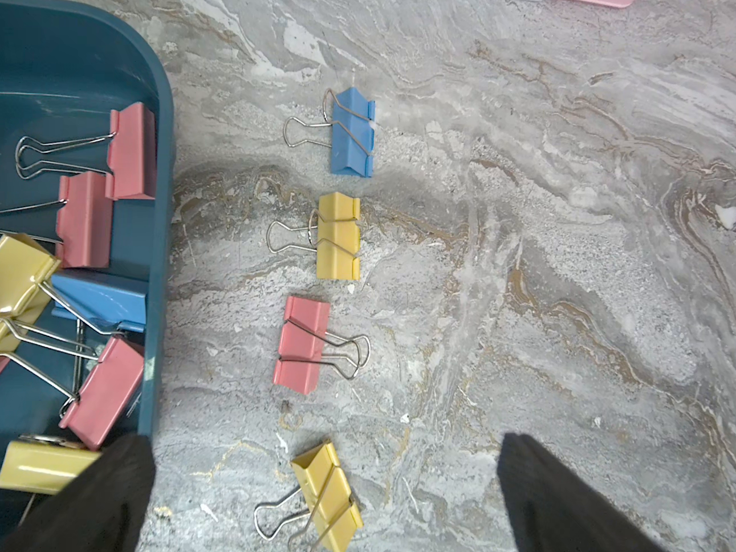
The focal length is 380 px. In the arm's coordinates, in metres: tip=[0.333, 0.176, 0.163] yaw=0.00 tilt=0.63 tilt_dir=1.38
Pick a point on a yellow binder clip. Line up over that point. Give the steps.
Yellow binder clip: at (322, 489)
Going straight down, the gripper lands at: (300, 365)
Offset right in the image ≈ 0.015 m
Offset up in the image ≈ -0.065 m
Image right, in the arm's axes = (cos(yaw), sin(yaw)) = (cos(0.00), sin(0.00)) = (1.000, 0.000)
Image up, in the arm's axes = (-sin(yaw), cos(yaw)) = (0.000, 1.000)
Move = offset right × image right + offset up × image up = 0.015 × (1.000, 0.000) + (-0.065) × (0.000, 1.000) = (0.015, -0.065) m
Target = tip + move = (0.333, 0.176) + (0.015, -0.065) = (0.348, 0.111) m
Length of the move = √(0.015² + (-0.065)²) = 0.067 m
Already lined up (within 0.02 m)? 0.067 ≥ 0.02, so no
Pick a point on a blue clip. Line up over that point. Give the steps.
Blue clip: at (109, 299)
Going straight down, the gripper lands at: (300, 365)
Offset right in the image ≈ -0.108 m
Offset up in the image ≈ 0.036 m
Image right, in the arm's axes = (cos(yaw), sin(yaw)) = (cos(0.00), sin(0.00)) = (1.000, 0.000)
Image up, in the arm's axes = (-sin(yaw), cos(yaw)) = (0.000, 1.000)
Move = offset right × image right + offset up × image up = -0.108 × (1.000, 0.000) + 0.036 × (0.000, 1.000) = (-0.108, 0.036) m
Target = tip + move = (0.333, 0.176) + (-0.108, 0.036) = (0.225, 0.212) m
Length of the move = √((-0.108)² + 0.036²) = 0.114 m
Already lined up (within 0.02 m)? 0.114 ≥ 0.02, so no
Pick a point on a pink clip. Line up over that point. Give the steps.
Pink clip: at (109, 387)
Going straight down, the gripper lands at: (300, 365)
Offset right in the image ≈ -0.103 m
Offset up in the image ≈ -0.008 m
Image right, in the arm's axes = (cos(yaw), sin(yaw)) = (cos(0.00), sin(0.00)) = (1.000, 0.000)
Image up, in the arm's axes = (-sin(yaw), cos(yaw)) = (0.000, 1.000)
Move = offset right × image right + offset up × image up = -0.103 × (1.000, 0.000) + (-0.008) × (0.000, 1.000) = (-0.103, -0.008) m
Target = tip + move = (0.333, 0.176) + (-0.103, -0.008) = (0.230, 0.168) m
Length of the move = √((-0.103)² + (-0.008)²) = 0.103 m
Already lined up (within 0.02 m)? 0.103 ≥ 0.02, so no
